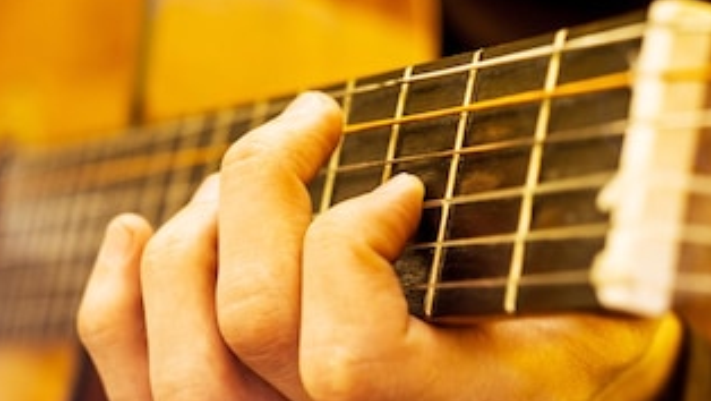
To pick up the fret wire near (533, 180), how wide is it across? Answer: Roughly 0.3 cm.
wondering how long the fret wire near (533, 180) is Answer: Roughly 6.1 cm.
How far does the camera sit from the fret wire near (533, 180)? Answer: Roughly 41.9 cm.
